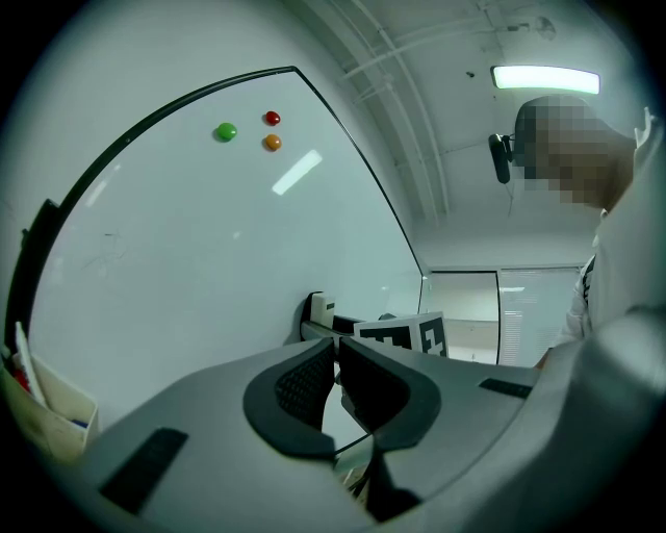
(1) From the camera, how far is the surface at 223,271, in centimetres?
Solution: 17.6 centimetres
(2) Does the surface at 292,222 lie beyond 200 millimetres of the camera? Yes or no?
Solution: yes
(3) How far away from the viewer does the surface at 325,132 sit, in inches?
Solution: 12.9 inches
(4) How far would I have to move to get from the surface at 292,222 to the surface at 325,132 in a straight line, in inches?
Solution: 10.8 inches
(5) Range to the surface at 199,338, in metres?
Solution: 0.145 metres
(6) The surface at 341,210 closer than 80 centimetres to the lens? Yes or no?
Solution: yes
